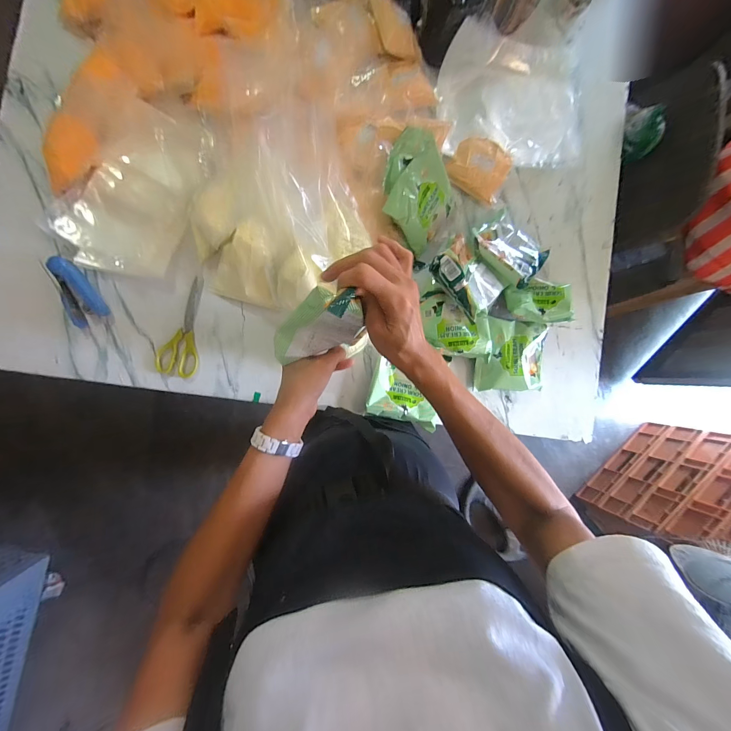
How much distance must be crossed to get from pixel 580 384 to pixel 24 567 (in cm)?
166.7

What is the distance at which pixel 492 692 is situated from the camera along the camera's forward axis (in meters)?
0.158

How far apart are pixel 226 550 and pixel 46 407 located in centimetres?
167.4

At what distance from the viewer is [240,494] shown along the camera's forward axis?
0.302 meters

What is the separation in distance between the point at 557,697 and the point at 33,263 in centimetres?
82.7

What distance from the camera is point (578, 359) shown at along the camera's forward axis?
2.264 feet

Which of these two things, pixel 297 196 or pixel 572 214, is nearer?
pixel 297 196

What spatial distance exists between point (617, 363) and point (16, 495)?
268.8cm

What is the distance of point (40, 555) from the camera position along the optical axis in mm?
1083

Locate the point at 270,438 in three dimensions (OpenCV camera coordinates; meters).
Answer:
(-0.094, 0.072, 0.314)

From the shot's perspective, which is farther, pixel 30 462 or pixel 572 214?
pixel 30 462

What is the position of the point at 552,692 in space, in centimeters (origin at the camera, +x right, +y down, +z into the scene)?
(9.2, 16.1, 15.6)

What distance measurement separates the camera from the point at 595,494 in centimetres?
133.4

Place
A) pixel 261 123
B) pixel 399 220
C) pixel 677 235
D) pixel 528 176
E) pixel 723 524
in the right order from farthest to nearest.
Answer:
pixel 677 235, pixel 723 524, pixel 528 176, pixel 399 220, pixel 261 123

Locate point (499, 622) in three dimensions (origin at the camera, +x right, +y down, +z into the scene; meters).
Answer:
(0.076, 0.146, 0.180)

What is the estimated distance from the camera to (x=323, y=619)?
0.620ft

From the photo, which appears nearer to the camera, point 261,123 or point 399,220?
point 261,123

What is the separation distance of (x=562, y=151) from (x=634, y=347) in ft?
4.397

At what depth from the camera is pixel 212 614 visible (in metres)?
0.273

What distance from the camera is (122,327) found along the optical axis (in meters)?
0.578

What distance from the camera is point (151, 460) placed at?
4.054ft

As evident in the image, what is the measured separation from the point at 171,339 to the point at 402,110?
0.613 meters

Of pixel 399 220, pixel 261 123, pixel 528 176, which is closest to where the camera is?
pixel 261 123
